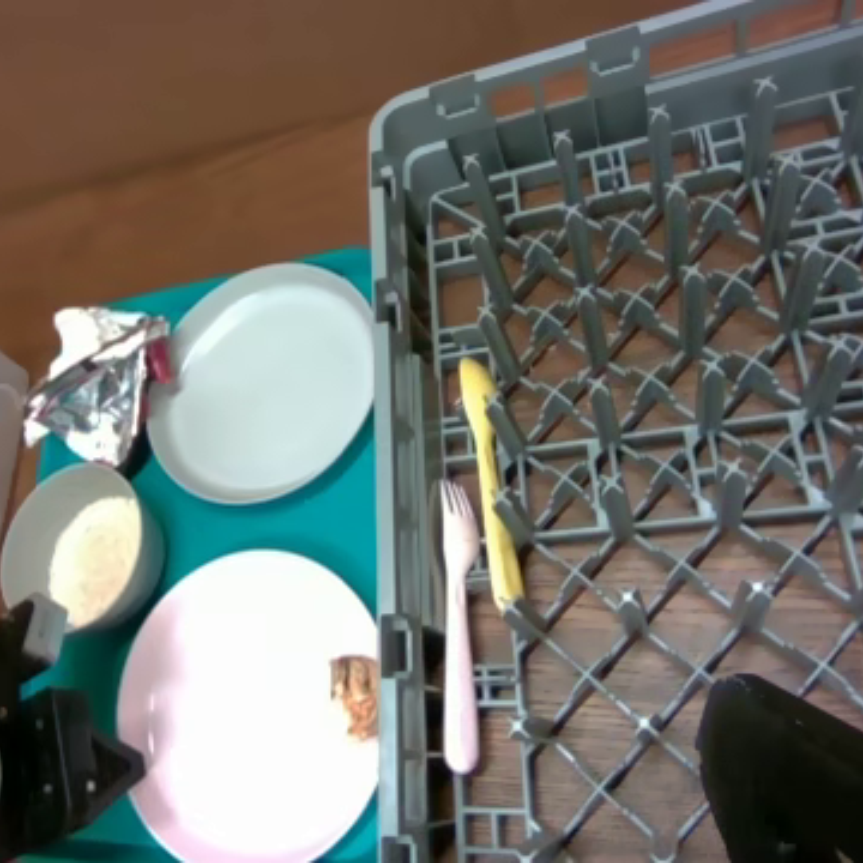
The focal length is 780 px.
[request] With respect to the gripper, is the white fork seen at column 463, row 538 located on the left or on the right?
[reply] Should be right.
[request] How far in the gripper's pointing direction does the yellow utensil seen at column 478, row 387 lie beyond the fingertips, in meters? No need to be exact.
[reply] 0.36m along the approach axis.
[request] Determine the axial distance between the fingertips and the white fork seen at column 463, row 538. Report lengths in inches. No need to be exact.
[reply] Approximately 12in.
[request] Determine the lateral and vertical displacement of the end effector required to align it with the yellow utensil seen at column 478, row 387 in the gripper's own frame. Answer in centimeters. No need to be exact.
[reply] Shift 8cm to the right and 10cm down.
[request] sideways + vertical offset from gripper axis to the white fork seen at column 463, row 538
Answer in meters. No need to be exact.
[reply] Shift 0.07m to the right and 0.17m down.
